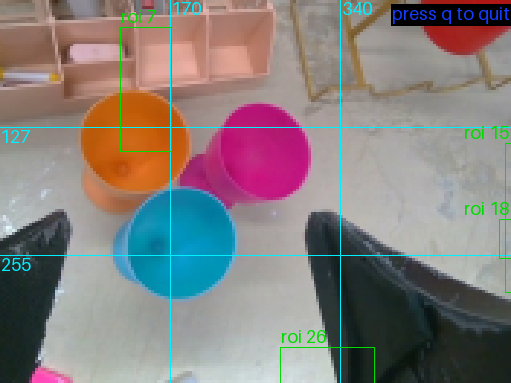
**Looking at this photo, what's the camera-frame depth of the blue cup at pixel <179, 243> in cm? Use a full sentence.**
From where the picture was taken, the blue cup at pixel <179, 243> is about 41 cm away.

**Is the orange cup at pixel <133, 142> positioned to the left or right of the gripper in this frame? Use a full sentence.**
The lateral correction needed for the orange cup at pixel <133, 142> is to the left.

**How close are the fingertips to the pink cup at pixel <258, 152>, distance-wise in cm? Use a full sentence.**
The distance separating the pink cup at pixel <258, 152> from the fingertips is 29 cm.

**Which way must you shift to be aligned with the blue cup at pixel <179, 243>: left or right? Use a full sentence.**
In this image, the blue cup at pixel <179, 243> sits on the gripper's left.

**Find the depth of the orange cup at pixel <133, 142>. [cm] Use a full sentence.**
Seen from the camera, the orange cup at pixel <133, 142> lies at a depth of 41 cm.

